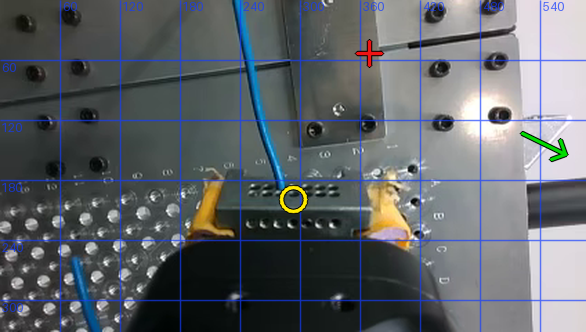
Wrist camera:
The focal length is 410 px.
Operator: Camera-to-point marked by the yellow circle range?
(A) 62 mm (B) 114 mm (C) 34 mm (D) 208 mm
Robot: B
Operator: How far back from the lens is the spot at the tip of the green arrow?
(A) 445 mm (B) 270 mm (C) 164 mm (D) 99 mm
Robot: B
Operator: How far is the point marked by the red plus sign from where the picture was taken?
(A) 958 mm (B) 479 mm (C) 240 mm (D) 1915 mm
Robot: C
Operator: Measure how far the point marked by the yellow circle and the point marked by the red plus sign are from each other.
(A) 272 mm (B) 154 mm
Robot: B
